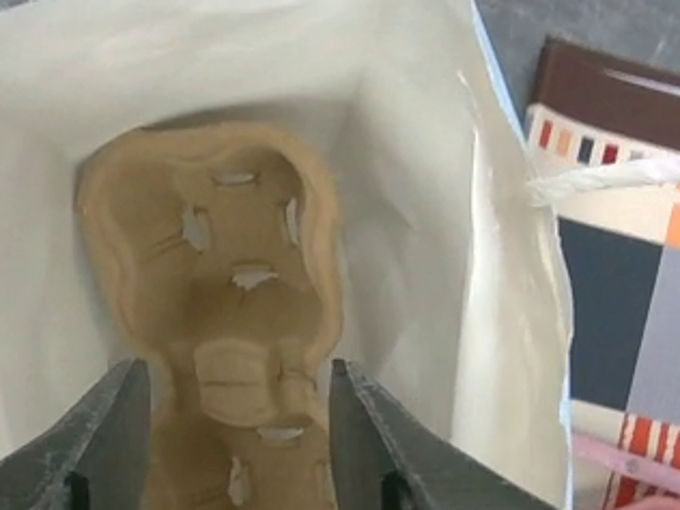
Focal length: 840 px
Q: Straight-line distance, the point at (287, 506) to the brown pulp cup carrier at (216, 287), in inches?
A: 4.1 inches.
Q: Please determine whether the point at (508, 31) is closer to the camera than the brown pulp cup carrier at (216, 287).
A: No.
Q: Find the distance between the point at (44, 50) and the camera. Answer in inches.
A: 8.0 inches.
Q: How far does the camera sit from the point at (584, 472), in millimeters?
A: 452 millimeters.
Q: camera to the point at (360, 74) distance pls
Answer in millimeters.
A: 298 millimeters.
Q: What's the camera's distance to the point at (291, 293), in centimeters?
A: 35.1 centimeters.
